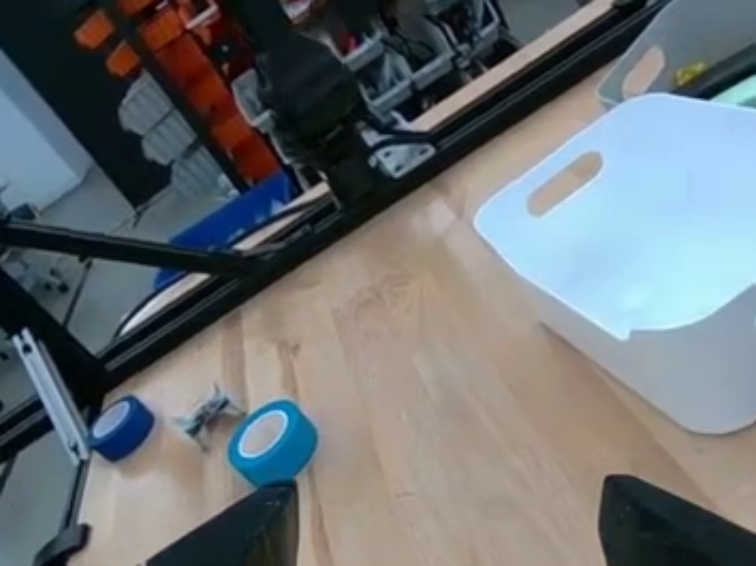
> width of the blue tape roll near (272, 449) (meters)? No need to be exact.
I'd put it at 0.06 m.
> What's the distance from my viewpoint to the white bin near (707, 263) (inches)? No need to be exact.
It's about 16 in away.
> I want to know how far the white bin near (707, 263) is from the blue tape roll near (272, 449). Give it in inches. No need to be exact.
Best guess: 12 in.
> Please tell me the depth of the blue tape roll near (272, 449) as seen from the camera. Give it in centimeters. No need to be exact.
47 cm.
